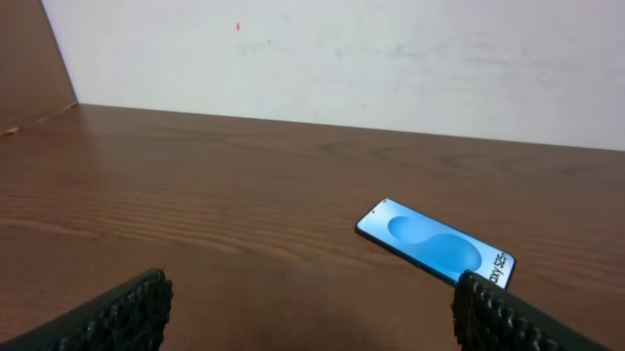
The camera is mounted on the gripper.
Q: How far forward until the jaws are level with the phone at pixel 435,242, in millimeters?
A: around 204 mm
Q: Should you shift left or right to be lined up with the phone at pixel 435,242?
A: right
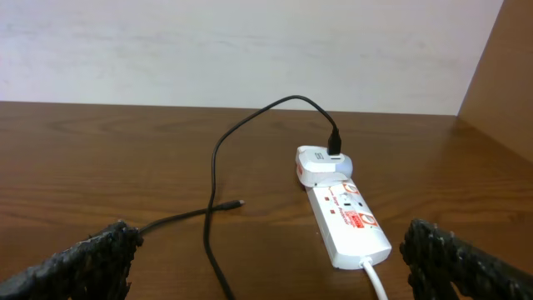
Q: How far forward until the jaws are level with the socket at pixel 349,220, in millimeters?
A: around 161 mm
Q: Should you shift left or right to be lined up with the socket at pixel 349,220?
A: right
